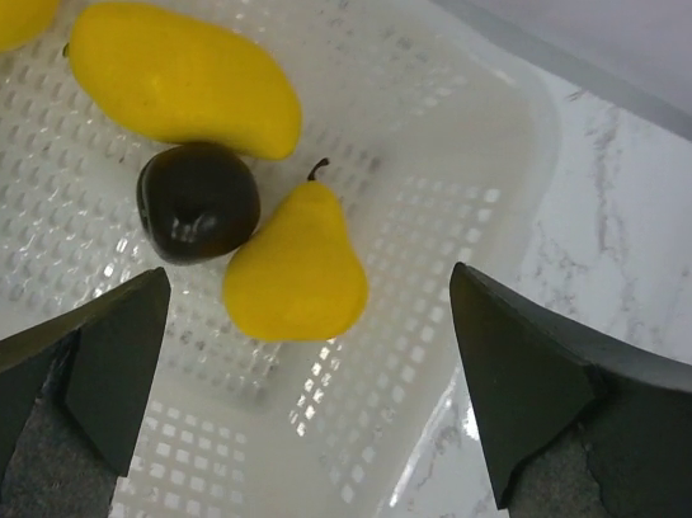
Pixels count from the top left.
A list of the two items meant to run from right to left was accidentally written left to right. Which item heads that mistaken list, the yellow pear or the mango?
the mango

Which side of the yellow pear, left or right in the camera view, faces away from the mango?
right

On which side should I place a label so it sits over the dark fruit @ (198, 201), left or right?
left

